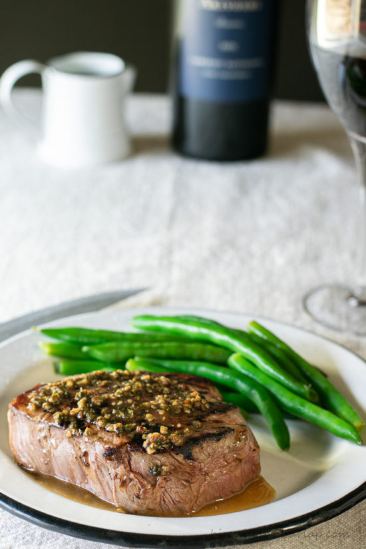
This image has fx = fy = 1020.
Determine the length of the seared steak @ (x=136, y=440).
1) 2.4 cm
2) 1.1 cm
3) 10.6 cm
4) 5.0 cm

3

Tell me the width of the green bean @ (x=227, y=343) in the real world. (Unit: centimetres)

0.8 cm

Find the distance between the seared steak @ (x=136, y=440) and the camera.
1) 19.6 cm
2) 41.9 cm
3) 9.2 cm
4) 89.2 cm

2

